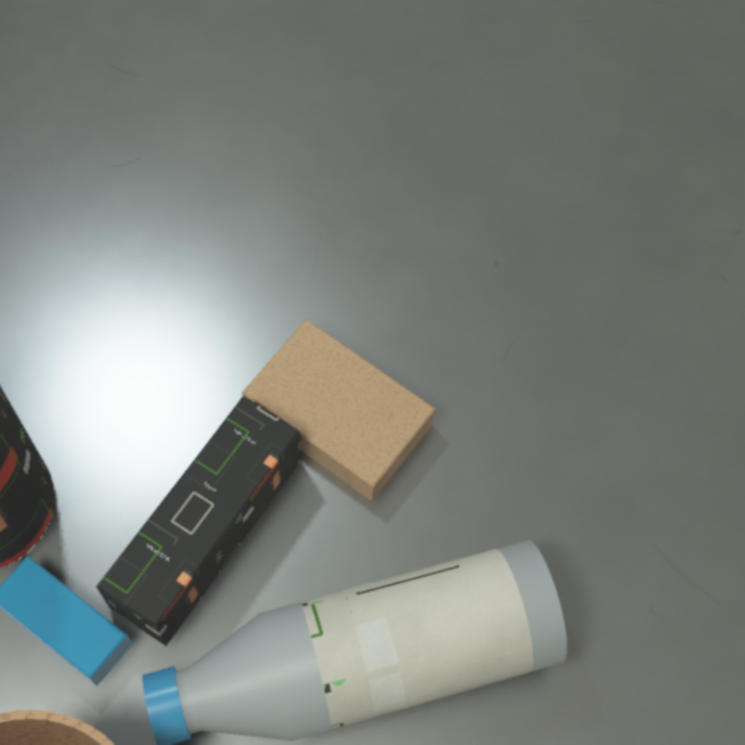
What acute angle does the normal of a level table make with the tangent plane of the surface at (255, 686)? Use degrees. 63°.
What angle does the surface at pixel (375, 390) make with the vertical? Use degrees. 90°.
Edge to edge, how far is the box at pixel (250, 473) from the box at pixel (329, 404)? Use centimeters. 0.4 centimeters.
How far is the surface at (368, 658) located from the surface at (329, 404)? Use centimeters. 12.7 centimeters.
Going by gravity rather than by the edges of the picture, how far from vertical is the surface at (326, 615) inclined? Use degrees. 58°.
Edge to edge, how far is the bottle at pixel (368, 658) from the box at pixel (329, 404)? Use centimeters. 4.4 centimeters.
